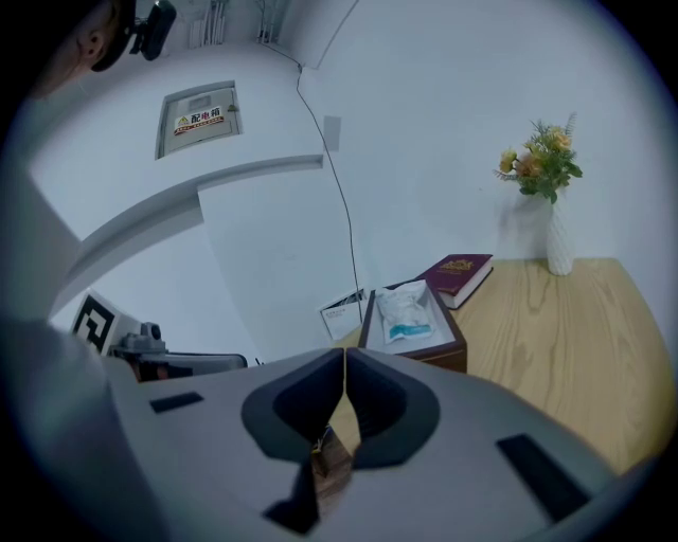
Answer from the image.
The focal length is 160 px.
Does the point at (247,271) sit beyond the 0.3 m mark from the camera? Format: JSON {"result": true}
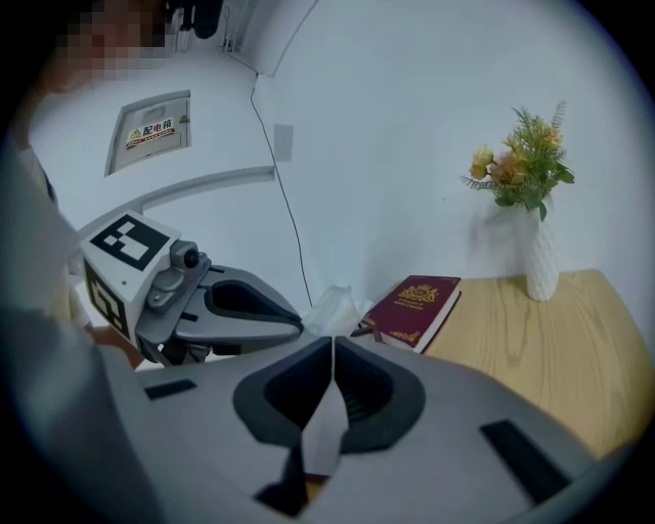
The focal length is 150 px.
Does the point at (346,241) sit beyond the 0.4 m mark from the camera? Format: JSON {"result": true}
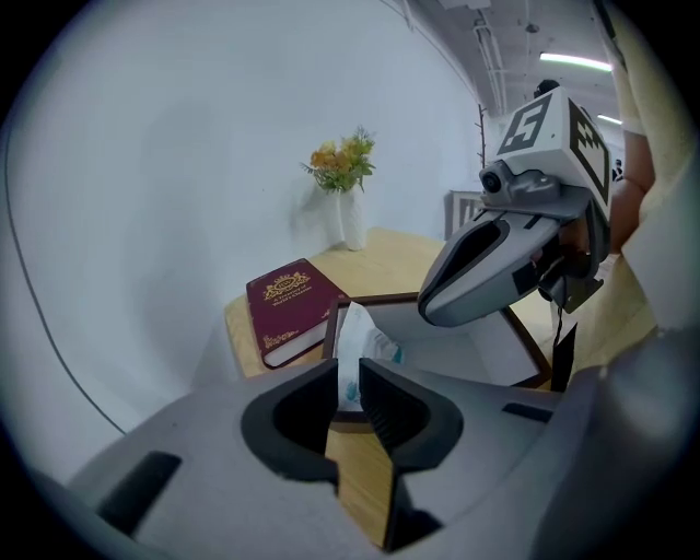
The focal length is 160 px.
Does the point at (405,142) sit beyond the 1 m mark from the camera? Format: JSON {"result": false}
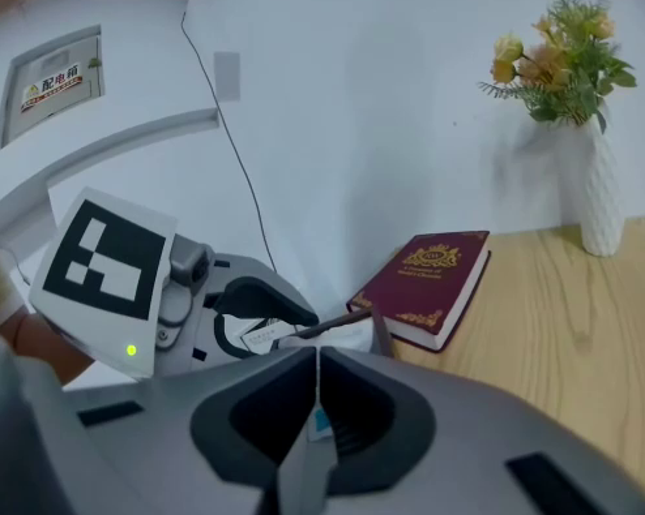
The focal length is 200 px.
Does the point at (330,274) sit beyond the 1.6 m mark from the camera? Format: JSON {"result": false}
